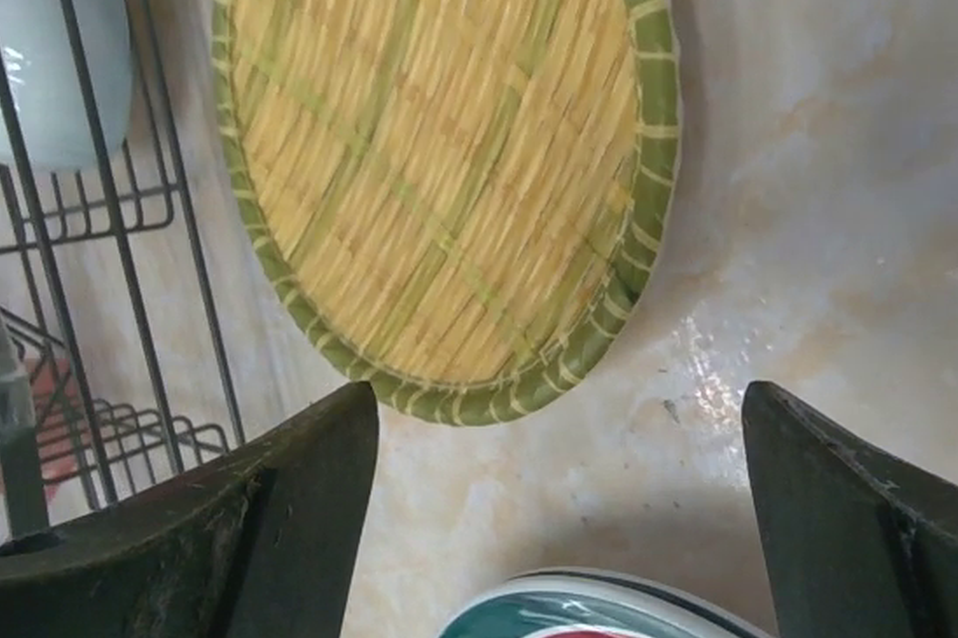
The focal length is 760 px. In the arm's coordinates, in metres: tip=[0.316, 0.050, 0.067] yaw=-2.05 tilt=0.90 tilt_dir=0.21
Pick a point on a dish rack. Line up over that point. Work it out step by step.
Dish rack: pixel (77, 201)
Where the gripper would land: (696, 341)
Offset right in the picture ≈ -0.378 m
Offset up in the picture ≈ 0.011 m
Picture right, in the arm's axes = (cos(yaw), sin(yaw)) = (cos(-2.05), sin(-2.05)) = (-0.461, -0.887)
Picture up, in the arm's axes = (-sin(yaw), cos(yaw)) = (0.887, -0.461)
Move = offset right * picture right + offset up * picture up = -0.378 * (-0.461, -0.887) + 0.011 * (0.887, -0.461) = (0.184, 0.330) m
Target = tip + move = (0.316, 0.050) + (0.184, 0.330) = (0.500, 0.380) m
Distance to move = sqrt(0.184^2 + 0.330^2) = 0.378 m
Lined up before the move (within 0.02 m)? 0.378 >= 0.02, so no
